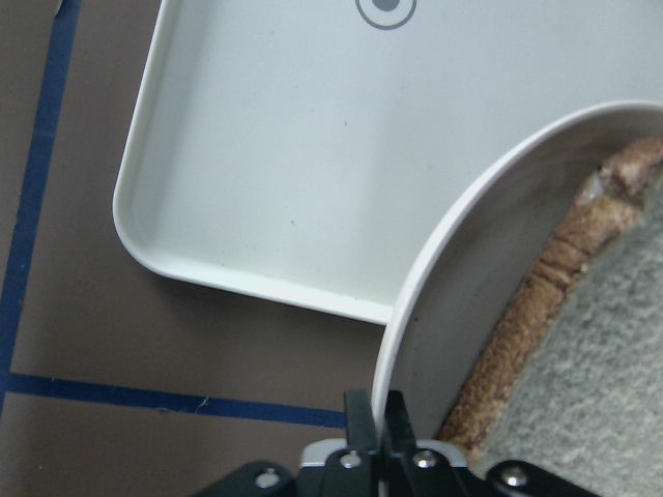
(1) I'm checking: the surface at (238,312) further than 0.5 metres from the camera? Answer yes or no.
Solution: no
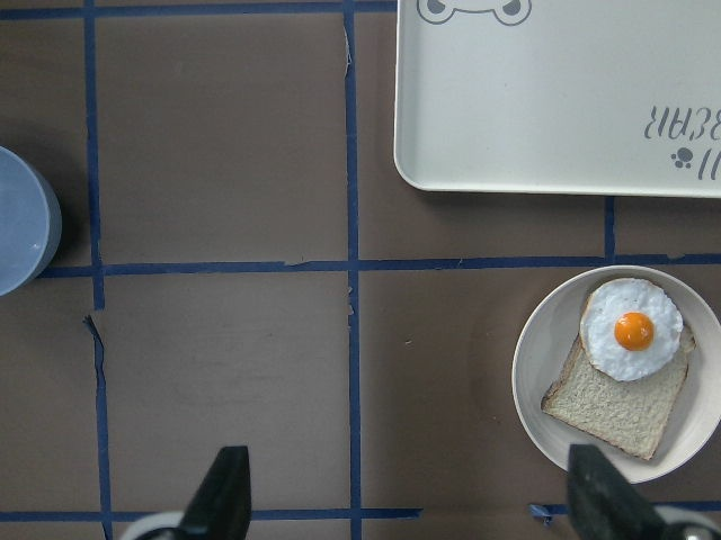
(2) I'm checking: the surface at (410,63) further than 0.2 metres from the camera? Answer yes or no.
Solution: yes
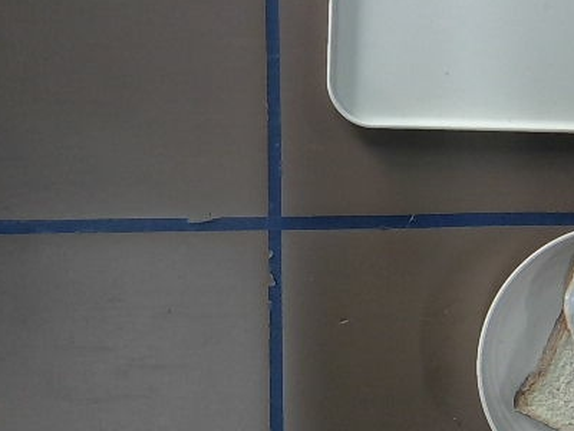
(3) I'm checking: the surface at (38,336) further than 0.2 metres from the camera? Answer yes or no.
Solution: yes
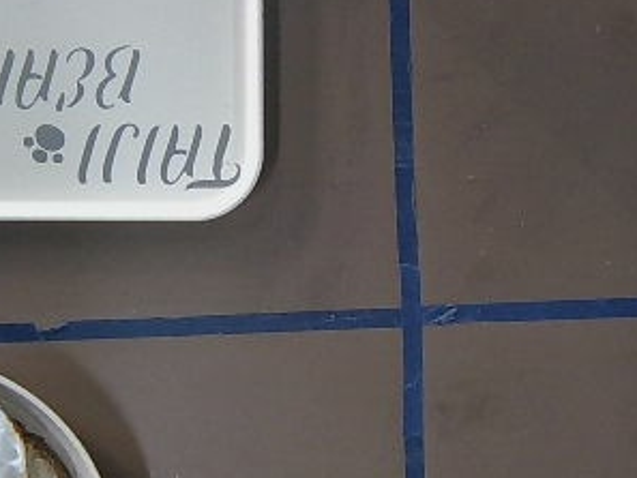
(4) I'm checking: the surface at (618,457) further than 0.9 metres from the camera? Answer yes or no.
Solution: no
